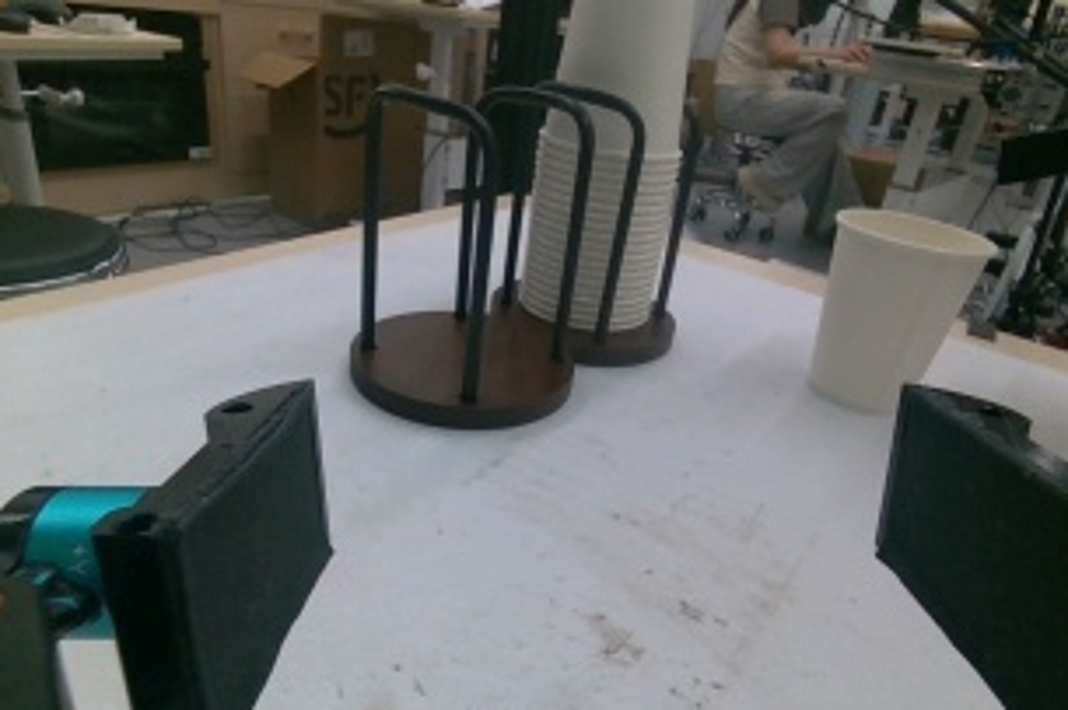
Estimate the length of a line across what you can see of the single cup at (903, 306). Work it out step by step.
True span ≈ 10.9 cm
Edges: (883, 411), (920, 219)
Span in the image = √((920 - 883)² + (411 - 219)²) = 196 px
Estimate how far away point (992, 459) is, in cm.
8.4
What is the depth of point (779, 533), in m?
0.293
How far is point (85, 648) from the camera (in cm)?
20.5
